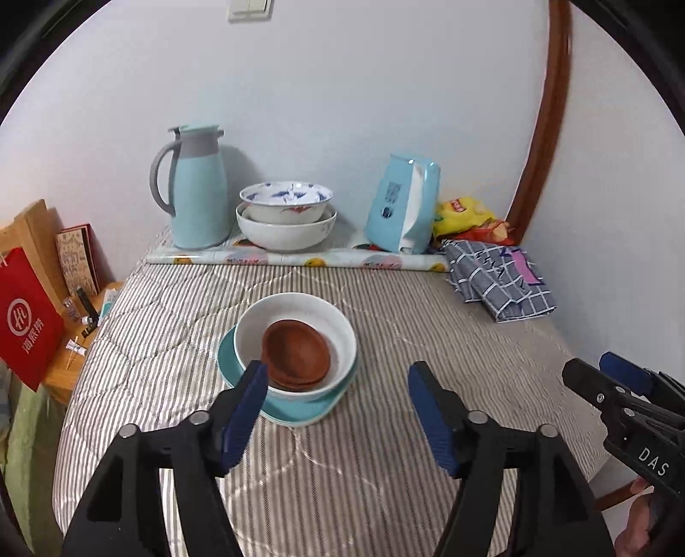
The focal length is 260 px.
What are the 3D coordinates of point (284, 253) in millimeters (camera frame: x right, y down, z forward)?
(-97, -79, 459)

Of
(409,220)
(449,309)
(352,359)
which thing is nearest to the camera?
(352,359)

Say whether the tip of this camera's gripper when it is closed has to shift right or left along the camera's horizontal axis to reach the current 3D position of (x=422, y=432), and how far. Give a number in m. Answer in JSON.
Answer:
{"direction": "right", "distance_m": 0.097}

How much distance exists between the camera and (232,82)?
374mm

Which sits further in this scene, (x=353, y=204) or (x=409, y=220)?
(x=353, y=204)

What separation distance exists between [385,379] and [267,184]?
455 mm

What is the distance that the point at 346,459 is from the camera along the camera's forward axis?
9.23 inches

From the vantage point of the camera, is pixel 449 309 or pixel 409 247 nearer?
pixel 449 309

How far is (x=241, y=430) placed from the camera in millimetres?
78

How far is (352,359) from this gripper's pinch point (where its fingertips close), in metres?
0.12

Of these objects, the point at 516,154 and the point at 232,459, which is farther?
the point at 516,154

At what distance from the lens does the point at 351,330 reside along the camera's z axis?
0.901 feet

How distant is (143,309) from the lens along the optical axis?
13.24 inches

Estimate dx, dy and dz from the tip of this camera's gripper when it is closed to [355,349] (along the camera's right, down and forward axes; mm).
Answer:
(18, 16, 128)

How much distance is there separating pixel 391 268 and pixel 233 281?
0.29 m

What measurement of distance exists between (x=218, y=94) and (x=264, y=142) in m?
0.16

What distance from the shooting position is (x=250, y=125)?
449mm

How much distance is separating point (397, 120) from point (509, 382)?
1.871 feet

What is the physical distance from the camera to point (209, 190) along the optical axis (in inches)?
16.24

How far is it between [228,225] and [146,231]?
0.28m

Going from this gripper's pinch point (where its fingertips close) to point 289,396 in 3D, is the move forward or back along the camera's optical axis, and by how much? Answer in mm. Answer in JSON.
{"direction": "forward", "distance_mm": 88}

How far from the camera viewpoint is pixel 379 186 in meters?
0.50

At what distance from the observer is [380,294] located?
442mm

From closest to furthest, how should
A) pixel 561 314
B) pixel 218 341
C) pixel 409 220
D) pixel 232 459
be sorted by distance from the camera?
pixel 232 459, pixel 218 341, pixel 409 220, pixel 561 314

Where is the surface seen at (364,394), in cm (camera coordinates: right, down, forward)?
(3.1, 11.5, 29.9)

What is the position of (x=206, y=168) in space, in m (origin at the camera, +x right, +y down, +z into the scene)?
(-0.235, -0.230, 0.385)

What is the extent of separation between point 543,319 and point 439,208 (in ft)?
1.21
